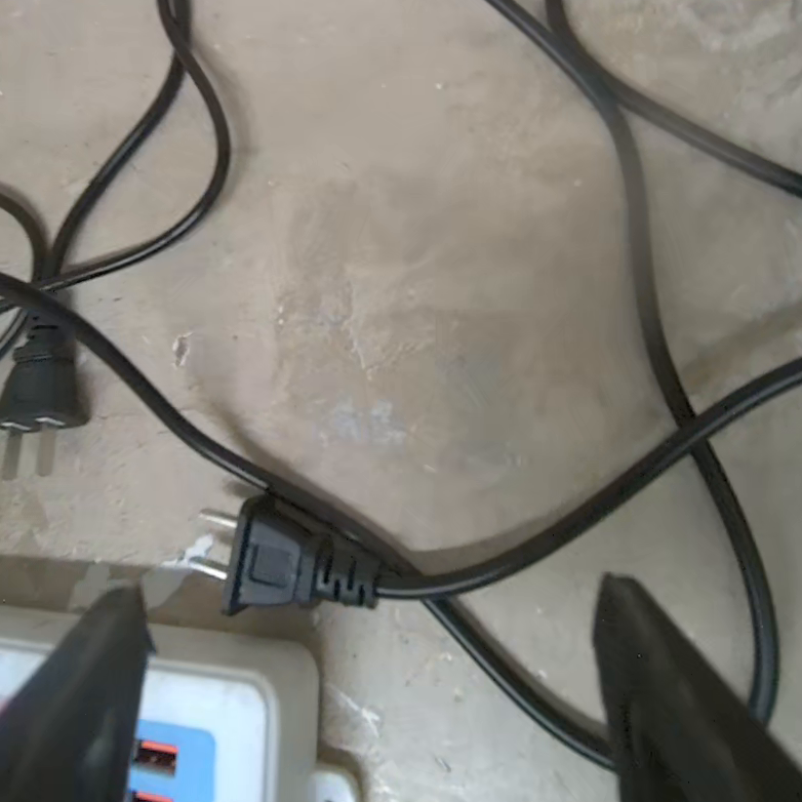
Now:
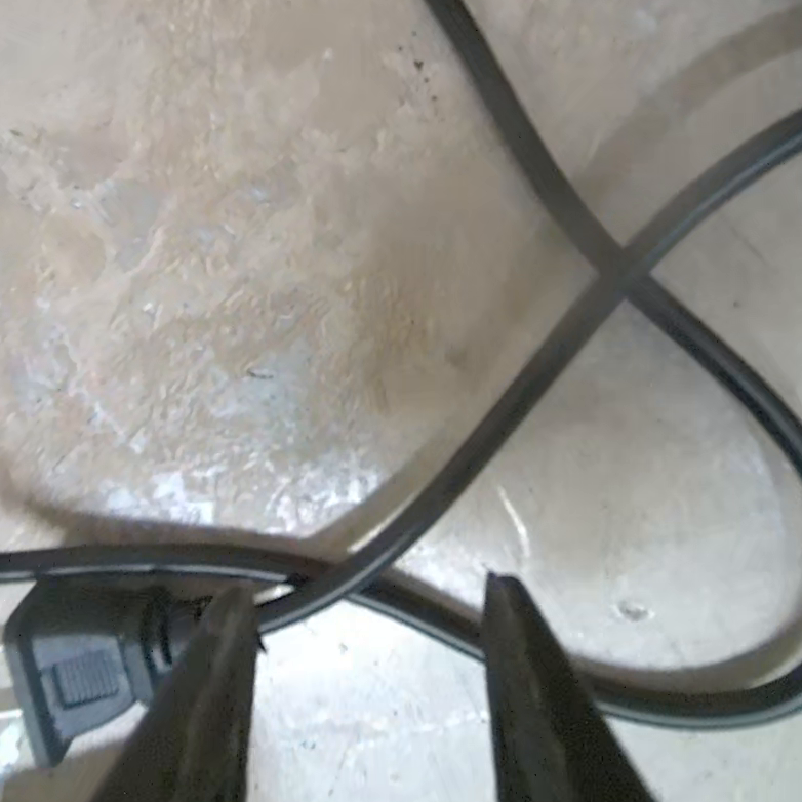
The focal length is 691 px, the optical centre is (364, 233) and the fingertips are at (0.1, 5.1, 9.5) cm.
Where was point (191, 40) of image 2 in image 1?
[496, 149]
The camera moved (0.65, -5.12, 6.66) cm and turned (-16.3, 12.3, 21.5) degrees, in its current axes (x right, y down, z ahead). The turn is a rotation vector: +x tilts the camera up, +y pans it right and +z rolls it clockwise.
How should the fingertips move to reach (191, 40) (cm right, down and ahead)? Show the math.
Match in image 1: (496, 149)
Lens distortion: small
Corrected for the turn = (496, 149) rotated by (16.3, -12.3, -21.5) degrees = (272, -76)
Disparity in y = -76 - 40 = -116 px
Pixels from centre = -76 - 233 = -309 px
Depth = (focal length * move down - pixels from centre * move ahead) / disparity = (691 * (-5.12) - (-309) * 6.66) / (-116) = (-3537.92 - (-2057.94)) / (-116) = -1479.98 / (-116) = 12.8 cm
Right of the camera ~ -3.2 cm
Down from the camera ~ -3.3 cm
Offset = (right, down, depth) - fingertips = (-3.2, -3.3, 12.8) - (0.1, 5.1, 9.5) = (-3.3, -8.4, 3.3) cm
Is that point where the fingertips would close? no
